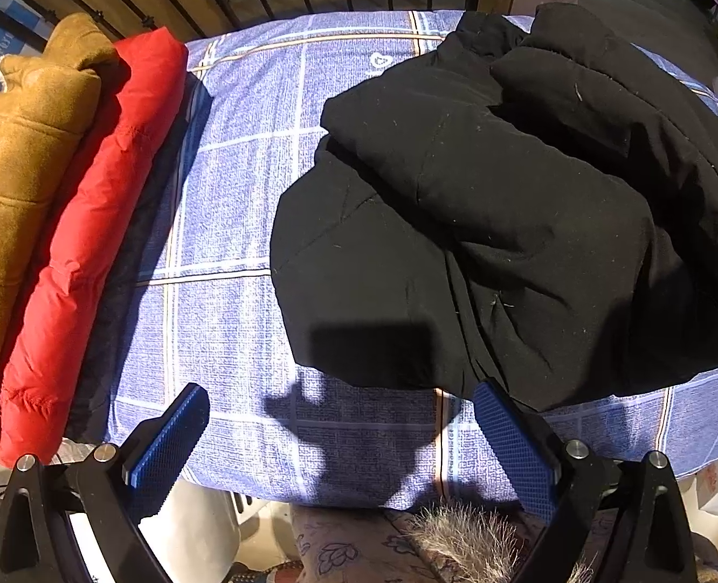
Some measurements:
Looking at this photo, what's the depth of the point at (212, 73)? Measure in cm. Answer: 37.0cm.
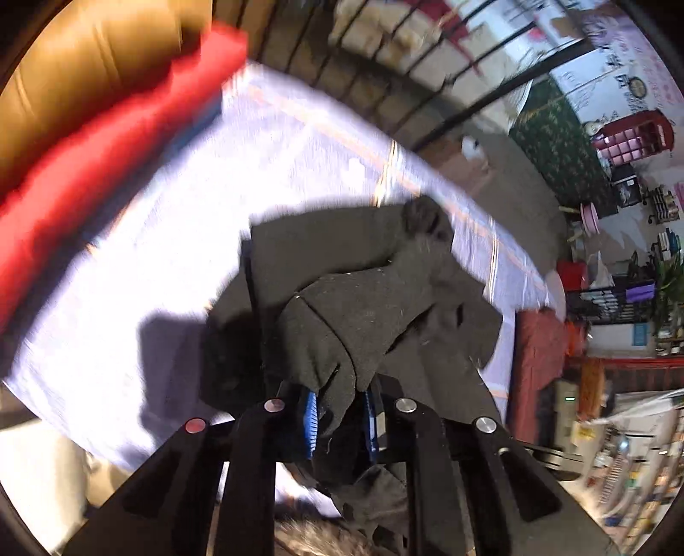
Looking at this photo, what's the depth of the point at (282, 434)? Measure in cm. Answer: 7.5cm.
